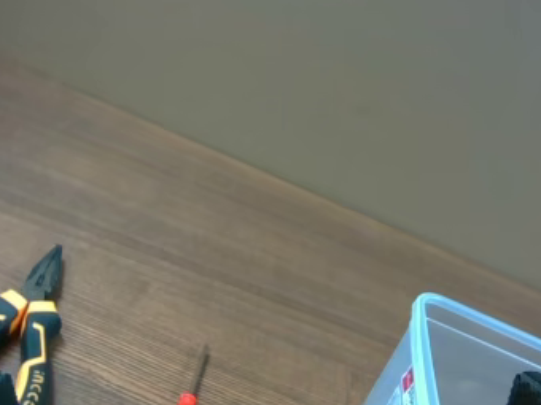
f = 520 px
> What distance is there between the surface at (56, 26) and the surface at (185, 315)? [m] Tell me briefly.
The estimated distance from the surface at (185, 315) to the surface at (56, 26) is 0.42 m.
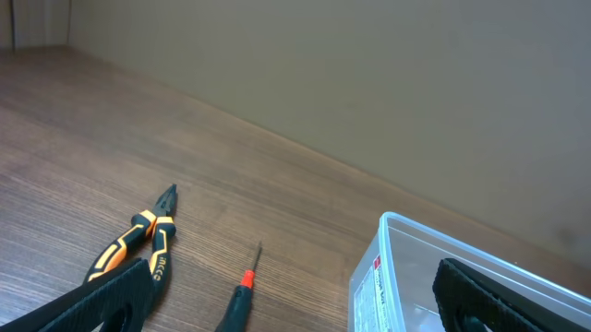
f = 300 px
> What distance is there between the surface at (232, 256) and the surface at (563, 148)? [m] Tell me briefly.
The estimated distance from the surface at (563, 148) to the surface at (232, 256) is 0.64 m.
